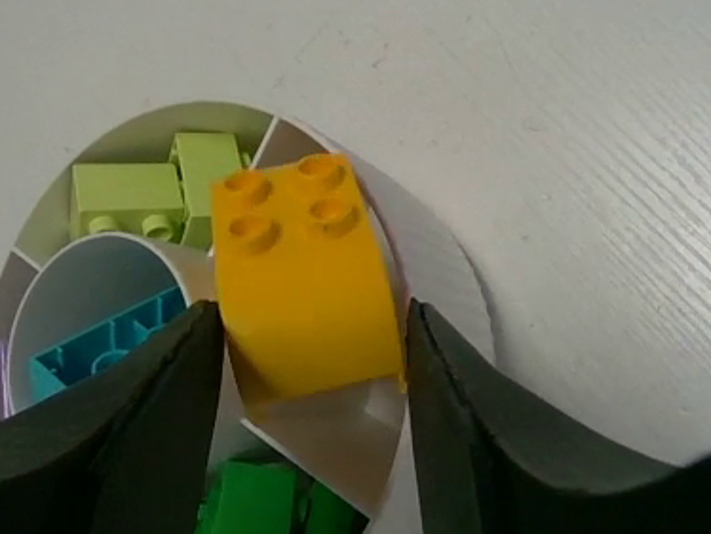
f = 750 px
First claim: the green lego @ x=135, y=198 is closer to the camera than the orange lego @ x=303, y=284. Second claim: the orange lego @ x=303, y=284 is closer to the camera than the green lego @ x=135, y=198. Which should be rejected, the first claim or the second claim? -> the first claim
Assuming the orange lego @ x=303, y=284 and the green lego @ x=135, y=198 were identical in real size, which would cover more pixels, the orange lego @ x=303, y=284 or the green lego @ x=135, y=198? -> the orange lego
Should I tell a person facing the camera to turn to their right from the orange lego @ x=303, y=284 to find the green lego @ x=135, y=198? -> yes
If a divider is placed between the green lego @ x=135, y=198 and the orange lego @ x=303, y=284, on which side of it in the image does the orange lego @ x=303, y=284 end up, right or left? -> right
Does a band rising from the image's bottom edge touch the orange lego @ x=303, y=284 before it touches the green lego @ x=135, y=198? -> yes
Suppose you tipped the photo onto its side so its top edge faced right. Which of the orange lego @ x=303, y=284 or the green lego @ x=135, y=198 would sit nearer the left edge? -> the orange lego
